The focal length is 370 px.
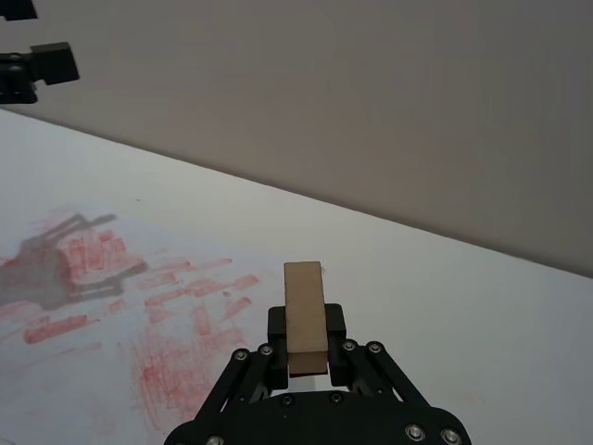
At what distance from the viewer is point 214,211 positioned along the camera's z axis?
40.5 centimetres

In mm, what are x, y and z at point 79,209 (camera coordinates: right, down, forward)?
(-235, -15, 391)

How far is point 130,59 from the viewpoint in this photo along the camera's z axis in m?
0.45

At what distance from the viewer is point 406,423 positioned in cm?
10.0

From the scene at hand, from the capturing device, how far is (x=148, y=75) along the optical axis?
1.471 ft

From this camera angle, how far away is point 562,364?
28.1 cm

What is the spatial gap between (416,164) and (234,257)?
0.666ft

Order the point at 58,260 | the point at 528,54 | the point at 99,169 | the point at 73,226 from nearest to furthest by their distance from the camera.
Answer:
the point at 528,54 < the point at 58,260 < the point at 73,226 < the point at 99,169

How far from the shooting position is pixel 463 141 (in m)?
0.34

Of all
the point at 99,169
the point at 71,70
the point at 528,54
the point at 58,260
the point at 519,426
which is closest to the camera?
the point at 71,70

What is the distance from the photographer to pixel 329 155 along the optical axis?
0.40 metres

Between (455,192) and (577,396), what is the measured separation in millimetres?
192

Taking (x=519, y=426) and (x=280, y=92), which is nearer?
(x=519, y=426)

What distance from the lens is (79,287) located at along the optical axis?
0.32m

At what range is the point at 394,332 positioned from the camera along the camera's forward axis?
0.979ft

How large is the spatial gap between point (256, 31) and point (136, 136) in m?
0.25

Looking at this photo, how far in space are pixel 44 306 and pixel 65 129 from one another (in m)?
0.32

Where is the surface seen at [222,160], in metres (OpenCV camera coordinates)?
(-0.095, -0.080, 0.474)

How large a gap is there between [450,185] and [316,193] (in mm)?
151

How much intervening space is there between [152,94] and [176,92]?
0.04 meters

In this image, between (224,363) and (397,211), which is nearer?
(224,363)

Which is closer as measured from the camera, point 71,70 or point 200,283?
point 71,70

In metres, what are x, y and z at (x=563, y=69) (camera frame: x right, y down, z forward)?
(0.203, -0.117, 0.275)
